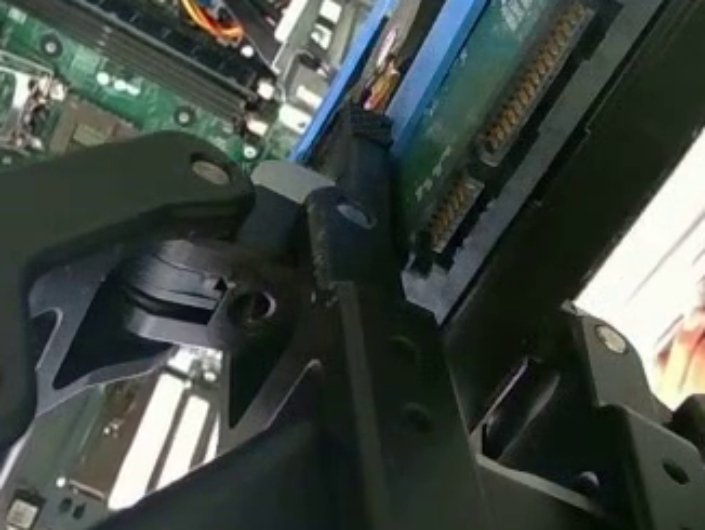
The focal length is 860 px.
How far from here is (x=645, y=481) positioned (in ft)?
0.290

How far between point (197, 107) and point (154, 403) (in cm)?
18.7

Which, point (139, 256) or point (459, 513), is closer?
point (459, 513)

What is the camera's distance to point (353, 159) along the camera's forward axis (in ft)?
0.468

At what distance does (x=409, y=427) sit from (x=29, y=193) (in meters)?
0.046

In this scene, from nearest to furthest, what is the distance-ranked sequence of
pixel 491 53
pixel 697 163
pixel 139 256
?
pixel 139 256, pixel 491 53, pixel 697 163

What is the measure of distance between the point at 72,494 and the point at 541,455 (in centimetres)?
37.9

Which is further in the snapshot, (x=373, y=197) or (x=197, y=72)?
(x=197, y=72)

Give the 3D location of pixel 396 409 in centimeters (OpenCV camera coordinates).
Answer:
(0.4, 1.4, 8.1)

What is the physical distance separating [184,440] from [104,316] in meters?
0.427

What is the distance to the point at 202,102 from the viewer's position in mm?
440

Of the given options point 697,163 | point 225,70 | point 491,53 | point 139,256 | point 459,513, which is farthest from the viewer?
point 697,163

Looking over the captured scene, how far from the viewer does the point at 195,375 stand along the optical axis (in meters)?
0.547

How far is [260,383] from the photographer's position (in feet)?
0.347

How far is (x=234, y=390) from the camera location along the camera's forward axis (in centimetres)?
10.7

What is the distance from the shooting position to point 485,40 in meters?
0.132

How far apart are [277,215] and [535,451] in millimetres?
48

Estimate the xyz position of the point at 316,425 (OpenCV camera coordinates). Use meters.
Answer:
(-0.003, 0.016, 0.085)

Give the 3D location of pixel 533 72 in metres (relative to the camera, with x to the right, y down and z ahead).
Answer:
(0.025, -0.026, 0.116)

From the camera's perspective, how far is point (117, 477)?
1.538ft

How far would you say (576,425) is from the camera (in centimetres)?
10.9

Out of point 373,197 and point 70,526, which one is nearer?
point 373,197

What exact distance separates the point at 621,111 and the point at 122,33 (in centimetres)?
35.3
